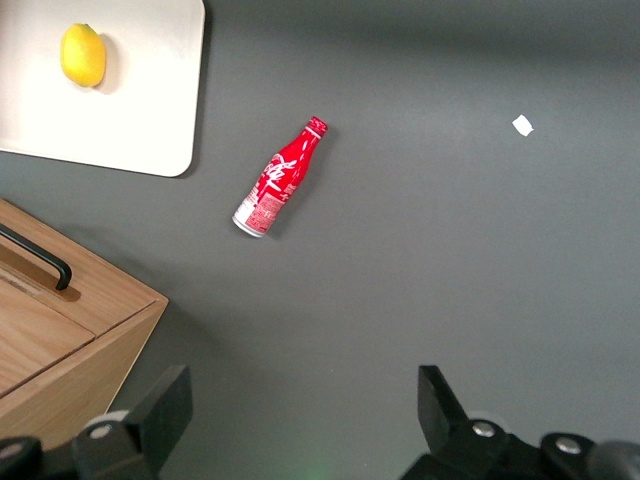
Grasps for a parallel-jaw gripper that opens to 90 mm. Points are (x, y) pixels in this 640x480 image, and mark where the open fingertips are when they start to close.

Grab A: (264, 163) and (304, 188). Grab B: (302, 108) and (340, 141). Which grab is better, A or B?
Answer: A

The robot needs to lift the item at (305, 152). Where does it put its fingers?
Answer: [[264, 161], [304, 190]]

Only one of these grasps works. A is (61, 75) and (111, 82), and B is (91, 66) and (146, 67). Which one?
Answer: A

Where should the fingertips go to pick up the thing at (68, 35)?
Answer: [[58, 65], [116, 67]]

